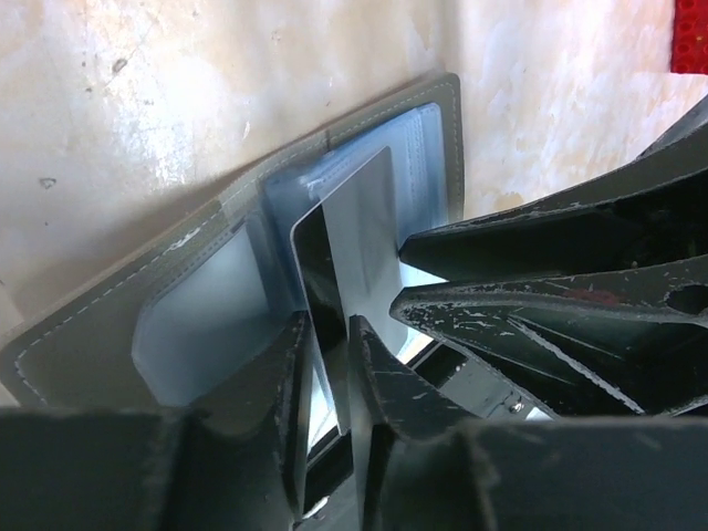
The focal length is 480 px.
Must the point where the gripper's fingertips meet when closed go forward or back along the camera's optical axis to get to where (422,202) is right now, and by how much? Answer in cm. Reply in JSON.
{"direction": "forward", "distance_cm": 2.9}

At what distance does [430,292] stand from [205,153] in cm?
7.8

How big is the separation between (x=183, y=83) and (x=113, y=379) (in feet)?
0.246

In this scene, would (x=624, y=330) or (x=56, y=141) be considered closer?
(x=56, y=141)

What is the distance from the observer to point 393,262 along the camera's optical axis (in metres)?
0.175

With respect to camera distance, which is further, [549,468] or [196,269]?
[196,269]

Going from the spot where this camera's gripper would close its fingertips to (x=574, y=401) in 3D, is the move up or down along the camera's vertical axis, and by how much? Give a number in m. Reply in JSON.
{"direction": "down", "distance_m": 0.025}

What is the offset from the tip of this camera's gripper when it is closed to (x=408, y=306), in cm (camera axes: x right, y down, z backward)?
(2.5, -0.6, -0.2)

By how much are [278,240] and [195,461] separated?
10.6cm

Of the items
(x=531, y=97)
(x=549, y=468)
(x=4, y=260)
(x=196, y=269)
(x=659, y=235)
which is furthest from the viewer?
(x=531, y=97)

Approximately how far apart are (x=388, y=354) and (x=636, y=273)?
2.76 inches

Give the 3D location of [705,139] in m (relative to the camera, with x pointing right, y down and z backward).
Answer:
(0.099, -0.035, -0.139)

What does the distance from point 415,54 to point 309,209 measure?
2.77 inches

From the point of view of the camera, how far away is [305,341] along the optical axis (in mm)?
123

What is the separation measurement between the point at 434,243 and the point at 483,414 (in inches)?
6.69

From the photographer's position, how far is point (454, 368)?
0.262 meters

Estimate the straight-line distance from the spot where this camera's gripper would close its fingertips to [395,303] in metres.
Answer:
0.023

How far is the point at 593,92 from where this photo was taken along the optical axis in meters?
0.273

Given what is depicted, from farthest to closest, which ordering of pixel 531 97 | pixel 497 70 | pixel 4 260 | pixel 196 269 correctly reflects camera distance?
pixel 531 97, pixel 497 70, pixel 196 269, pixel 4 260

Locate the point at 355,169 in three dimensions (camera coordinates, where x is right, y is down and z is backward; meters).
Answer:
(0.000, -0.028, -0.142)

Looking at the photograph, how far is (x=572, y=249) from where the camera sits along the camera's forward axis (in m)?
0.162

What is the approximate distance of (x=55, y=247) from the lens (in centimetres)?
9.9

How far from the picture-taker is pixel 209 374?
0.137 m

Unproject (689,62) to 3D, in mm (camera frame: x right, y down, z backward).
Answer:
(232, -141, -341)

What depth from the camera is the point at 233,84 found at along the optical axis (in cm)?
11.7

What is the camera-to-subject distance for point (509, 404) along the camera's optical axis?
312mm

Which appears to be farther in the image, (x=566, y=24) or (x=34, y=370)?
(x=566, y=24)
